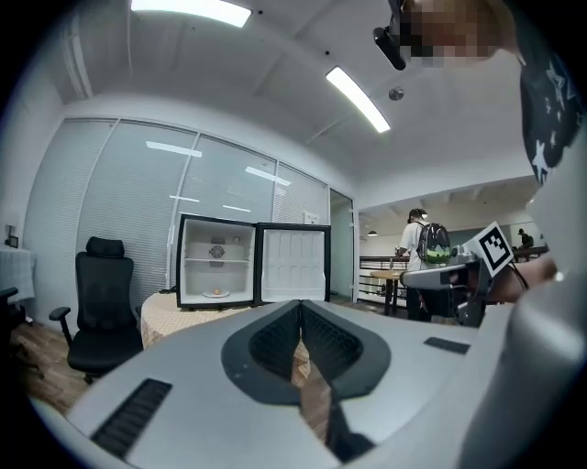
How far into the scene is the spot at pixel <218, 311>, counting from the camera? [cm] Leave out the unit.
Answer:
60.0
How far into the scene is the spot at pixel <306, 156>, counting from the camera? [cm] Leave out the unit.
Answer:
227.2
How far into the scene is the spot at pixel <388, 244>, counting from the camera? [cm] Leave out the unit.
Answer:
310.1
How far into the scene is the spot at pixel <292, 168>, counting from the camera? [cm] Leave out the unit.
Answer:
204.2
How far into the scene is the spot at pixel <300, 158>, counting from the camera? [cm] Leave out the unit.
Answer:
217.8
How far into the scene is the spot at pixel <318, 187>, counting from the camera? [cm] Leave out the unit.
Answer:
238.7
